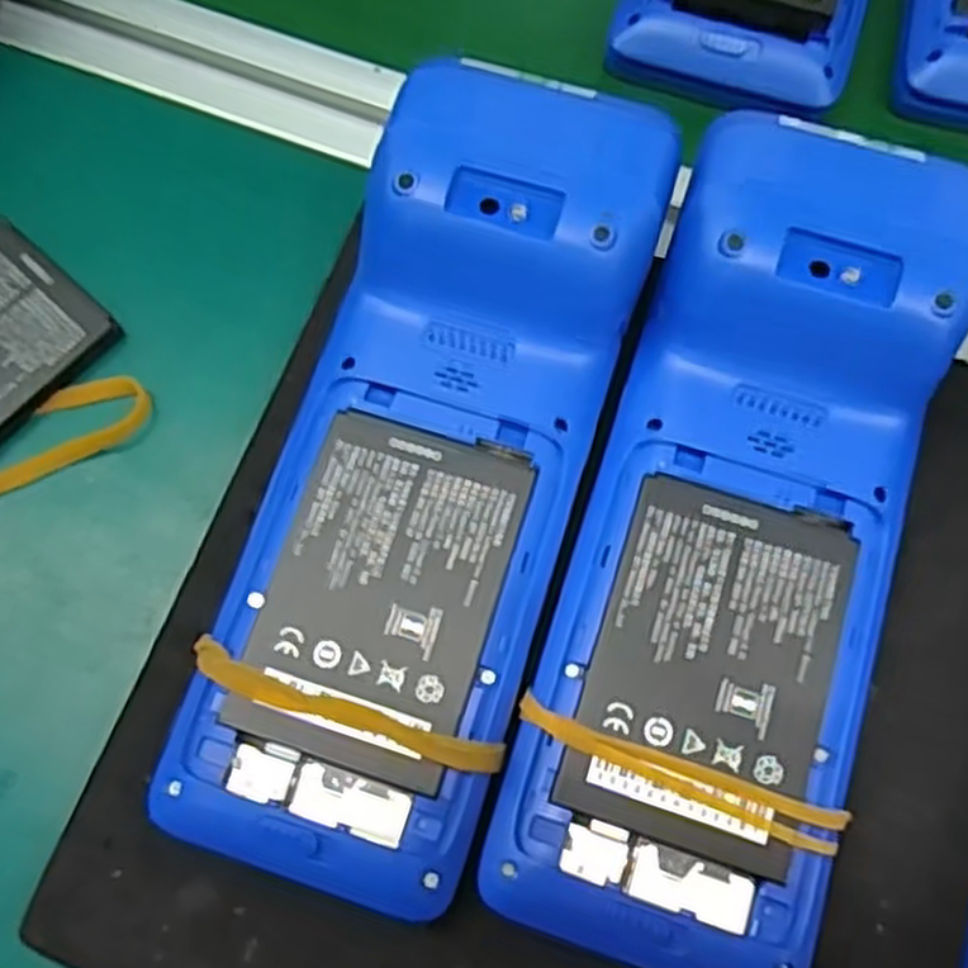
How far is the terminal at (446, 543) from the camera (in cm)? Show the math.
Edges: (557, 89), (293, 881)
Actual size ≈ 22.2 cm
Size in pixels = sqrt((557 - 293)^2 + (881 - 89)^2) = 835 px
Focal length ≈ 1010 px
Distance = focal length * actual size / size in pixels = 1010 * 22.2 / 835 = 26.9 cm
